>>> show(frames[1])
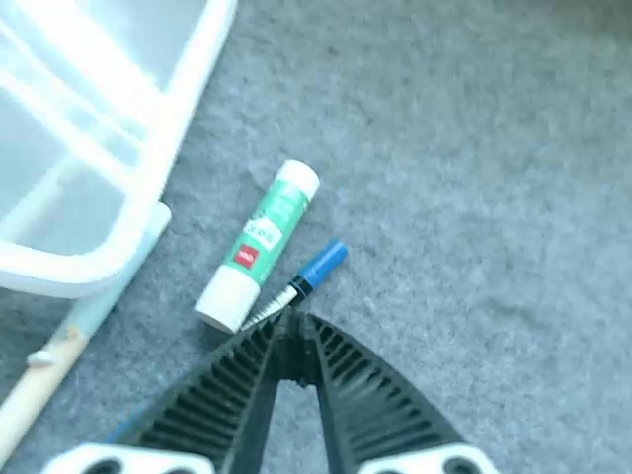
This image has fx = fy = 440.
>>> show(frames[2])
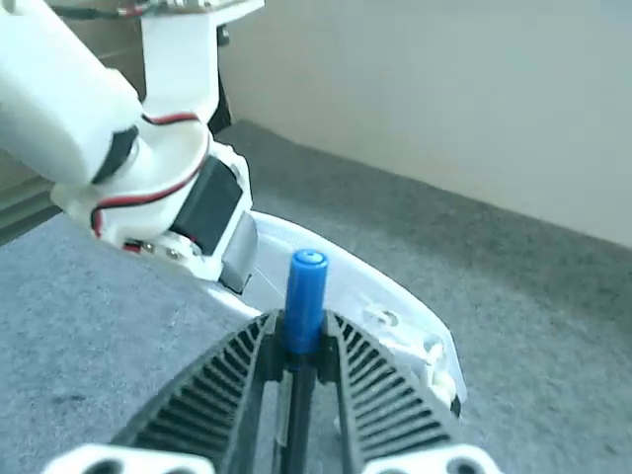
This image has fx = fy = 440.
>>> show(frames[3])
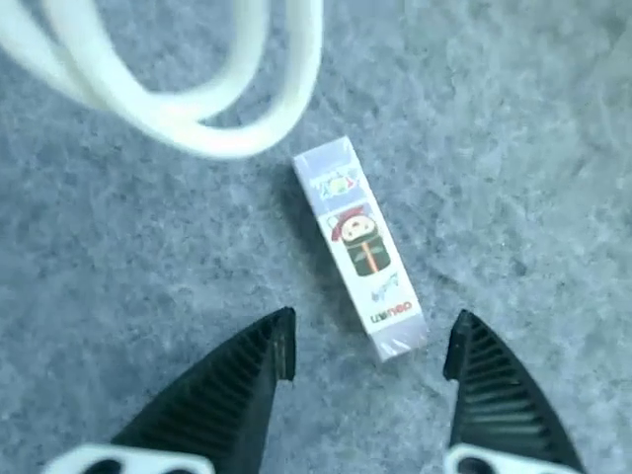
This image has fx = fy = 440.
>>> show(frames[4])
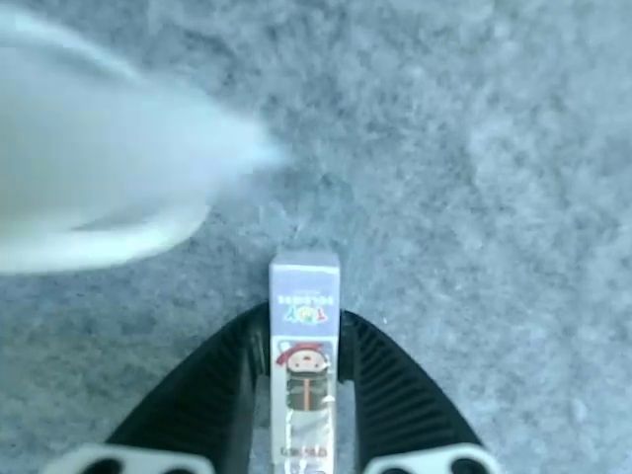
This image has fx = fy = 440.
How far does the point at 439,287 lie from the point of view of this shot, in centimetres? 12.0
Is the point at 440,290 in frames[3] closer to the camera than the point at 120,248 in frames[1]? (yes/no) yes
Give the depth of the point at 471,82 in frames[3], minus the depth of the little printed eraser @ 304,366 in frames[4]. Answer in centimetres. 2.3
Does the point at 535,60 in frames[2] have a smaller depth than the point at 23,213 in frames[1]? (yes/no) no
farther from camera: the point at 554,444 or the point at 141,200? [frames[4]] point at 554,444
